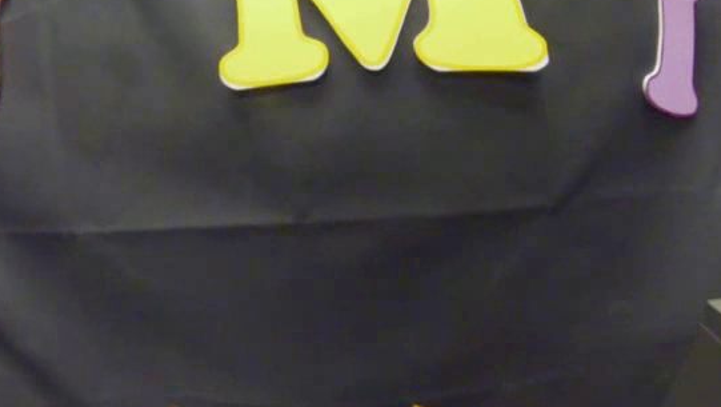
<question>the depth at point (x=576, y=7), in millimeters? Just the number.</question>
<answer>325</answer>
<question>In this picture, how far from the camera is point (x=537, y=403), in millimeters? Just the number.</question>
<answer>427</answer>
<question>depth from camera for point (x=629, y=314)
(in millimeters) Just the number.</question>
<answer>409</answer>
